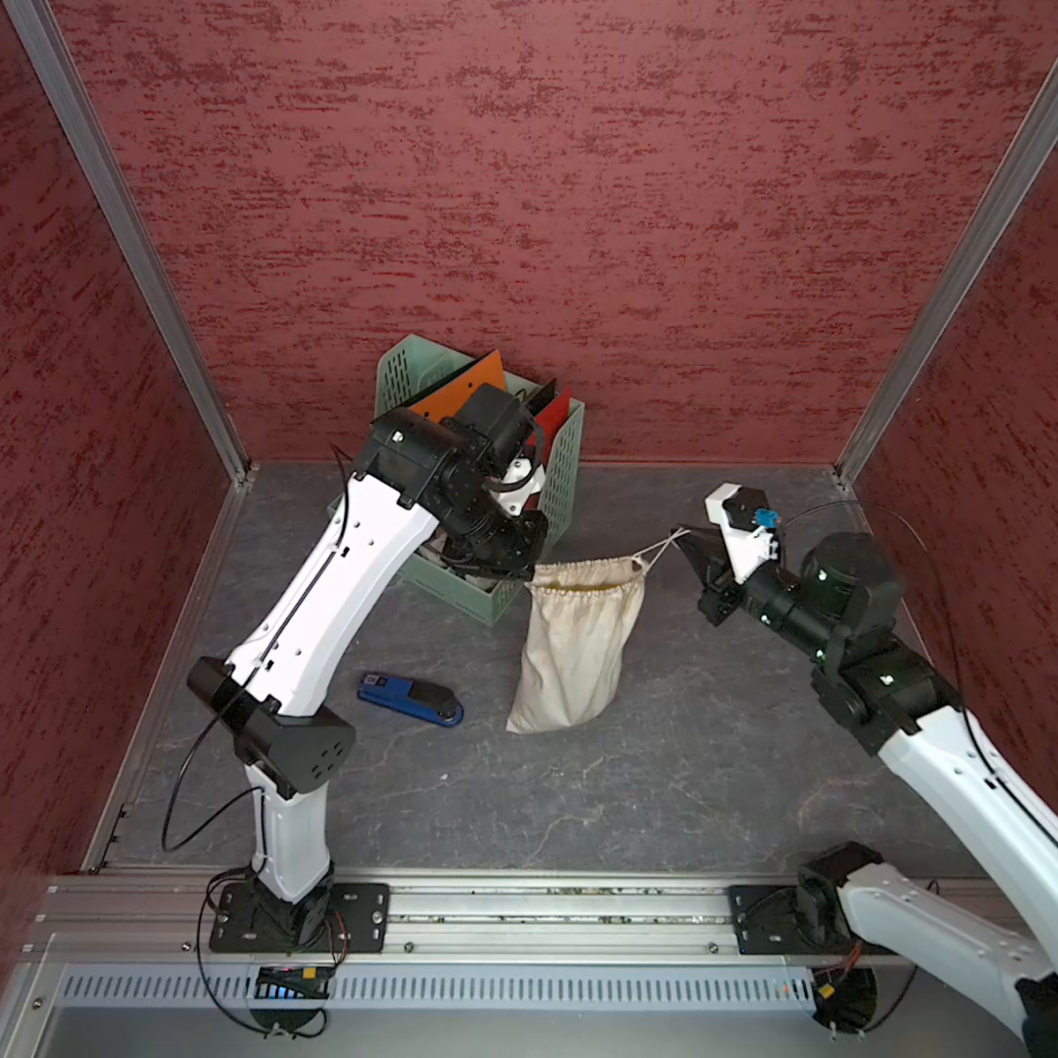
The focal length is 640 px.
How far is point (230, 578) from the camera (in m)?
1.071
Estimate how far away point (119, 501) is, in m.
0.907
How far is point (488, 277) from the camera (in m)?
0.965
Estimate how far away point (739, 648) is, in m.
0.993
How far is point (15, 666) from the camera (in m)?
0.713
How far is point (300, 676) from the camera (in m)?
0.455
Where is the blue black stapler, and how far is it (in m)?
(441, 704), 0.889 m
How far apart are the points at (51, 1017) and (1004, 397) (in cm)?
140.1
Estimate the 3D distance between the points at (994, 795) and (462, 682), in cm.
65.1
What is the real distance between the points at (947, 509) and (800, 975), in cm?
69.8
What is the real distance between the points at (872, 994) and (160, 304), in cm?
131.3
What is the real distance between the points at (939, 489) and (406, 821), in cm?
95.3
